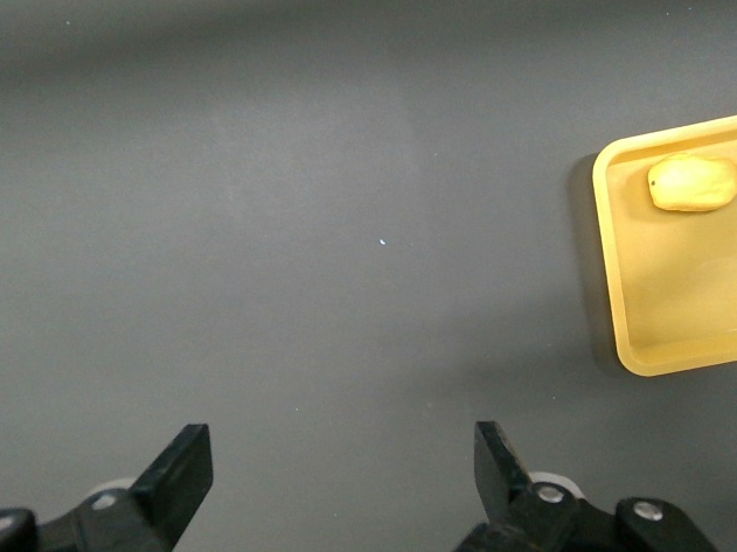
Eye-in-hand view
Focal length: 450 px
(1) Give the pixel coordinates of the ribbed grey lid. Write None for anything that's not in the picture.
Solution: None
(2) The surface at (174, 126) is how far from the camera in cm?
Solution: 51.8 cm
(3) Locate the tray with one point. Write None for anything that's not in the picture.
Solution: (617, 309)
(4) Could you tell me how far apart the surface at (675, 526) and the surface at (410, 265) really are in cm?
Solution: 44.0 cm
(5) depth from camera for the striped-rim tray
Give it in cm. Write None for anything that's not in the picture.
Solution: None
